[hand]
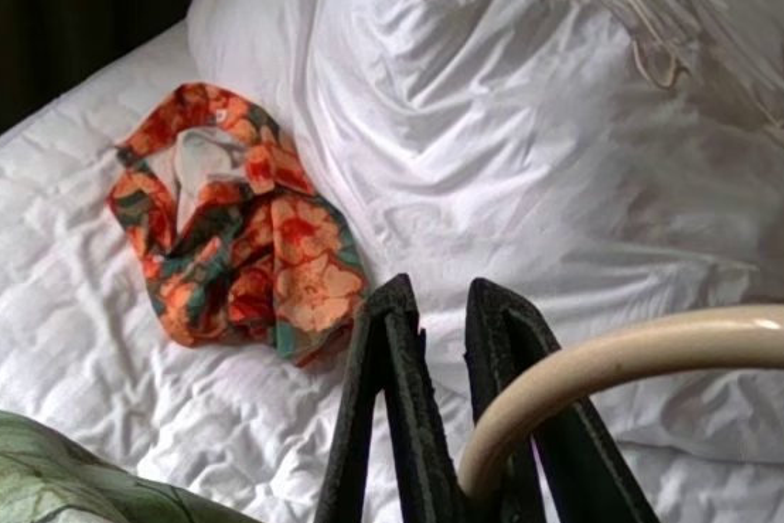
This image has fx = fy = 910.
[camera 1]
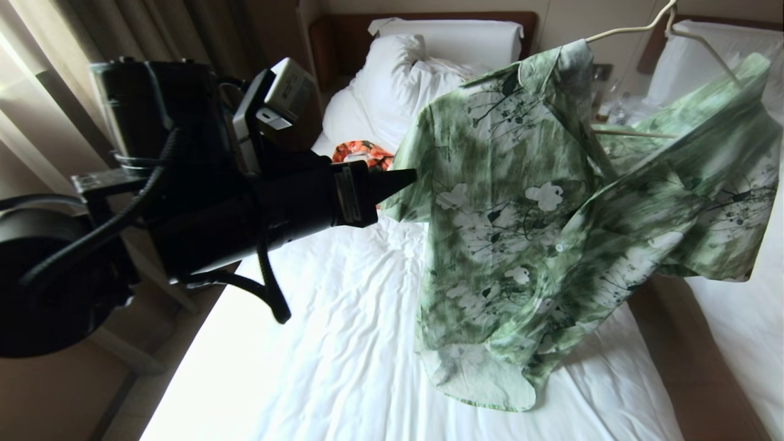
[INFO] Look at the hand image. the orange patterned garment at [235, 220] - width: 23.0 centimetres
